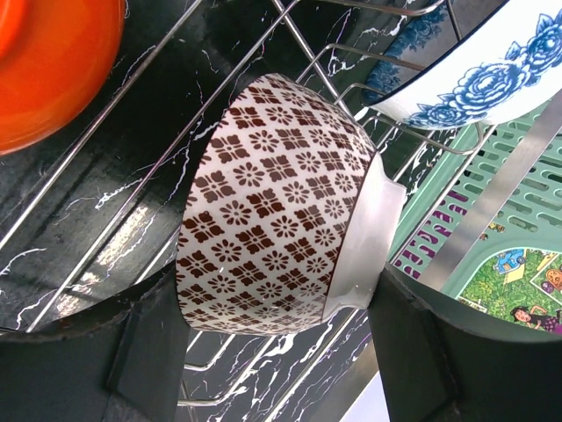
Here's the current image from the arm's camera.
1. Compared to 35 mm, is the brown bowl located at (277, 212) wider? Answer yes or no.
Yes.
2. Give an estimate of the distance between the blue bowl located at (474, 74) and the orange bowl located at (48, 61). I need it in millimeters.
Straight line: 133 mm.
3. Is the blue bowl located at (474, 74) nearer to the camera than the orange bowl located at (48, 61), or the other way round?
I'd say the orange bowl.
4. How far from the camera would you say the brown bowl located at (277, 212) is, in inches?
Roughly 4.0 in.
